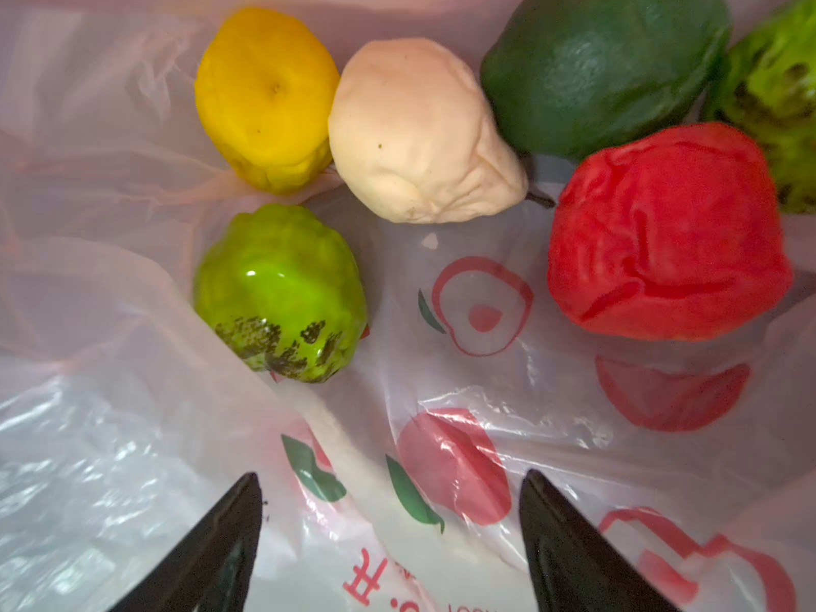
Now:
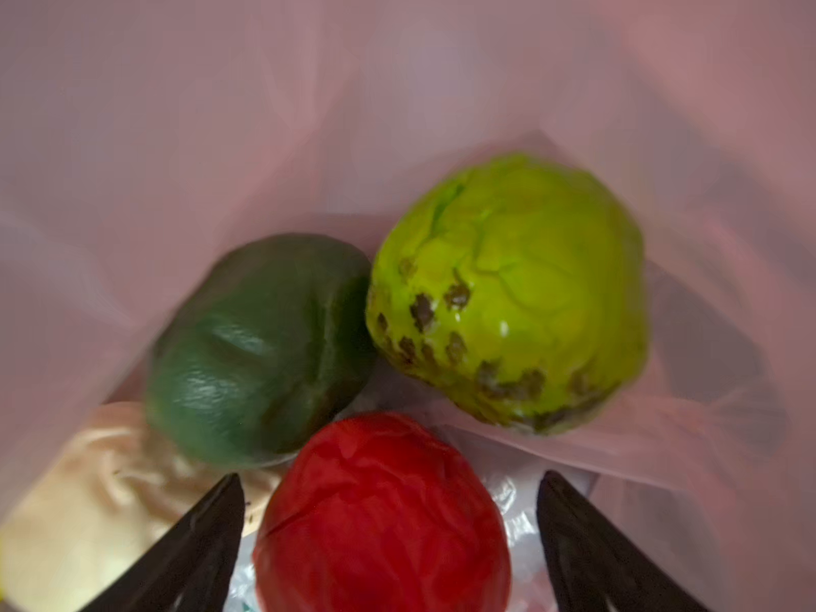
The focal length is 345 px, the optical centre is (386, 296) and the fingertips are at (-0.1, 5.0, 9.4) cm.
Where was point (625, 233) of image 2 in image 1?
out of view
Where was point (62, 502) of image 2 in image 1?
[425, 65]
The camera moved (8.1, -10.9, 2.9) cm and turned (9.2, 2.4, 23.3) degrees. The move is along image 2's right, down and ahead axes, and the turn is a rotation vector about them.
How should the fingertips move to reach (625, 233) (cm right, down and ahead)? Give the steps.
Match in image 1: out of view, so can't triangulate
Depth ≈ 8.2 cm
Right of the camera = (x - centre x) · depth / focal length = (625 - 386) · 8.2 / 345 = 5.7 cm
Down from the camera = (y - centre y) · depth / focal length = (233 - 296) · 8.2 / 345 = -1.5 cm
From the fingertips = (right, down, depth) - fingertips = (5.7, -1.5, 8.2) - (-0.1, 5.0, 9.4) = (5.8, -6.5, -1.2) cm
Would closing now pinch that exact spot? no
